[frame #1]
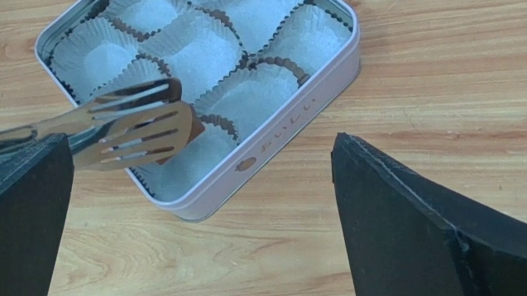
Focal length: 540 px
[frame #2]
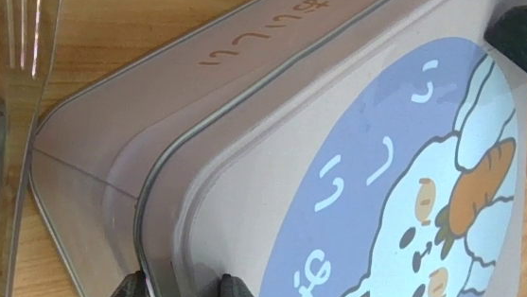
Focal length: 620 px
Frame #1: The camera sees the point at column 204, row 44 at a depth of 15.8 inches.
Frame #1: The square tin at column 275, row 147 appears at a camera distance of 14.9 inches.
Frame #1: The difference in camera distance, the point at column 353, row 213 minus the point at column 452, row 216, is 1.6 inches.
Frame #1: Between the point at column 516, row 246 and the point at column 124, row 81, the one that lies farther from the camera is the point at column 124, row 81.
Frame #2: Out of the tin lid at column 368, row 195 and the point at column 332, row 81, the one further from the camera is the tin lid at column 368, row 195.
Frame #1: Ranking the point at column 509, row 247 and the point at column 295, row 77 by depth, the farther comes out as the point at column 295, row 77.
